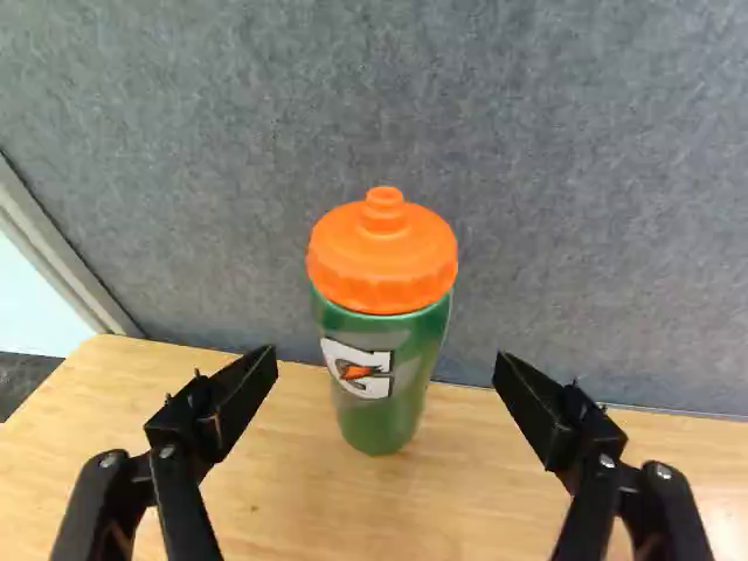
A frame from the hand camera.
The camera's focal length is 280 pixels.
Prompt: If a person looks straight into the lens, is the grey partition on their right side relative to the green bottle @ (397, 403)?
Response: no

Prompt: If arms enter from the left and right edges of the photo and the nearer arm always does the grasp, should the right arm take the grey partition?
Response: yes

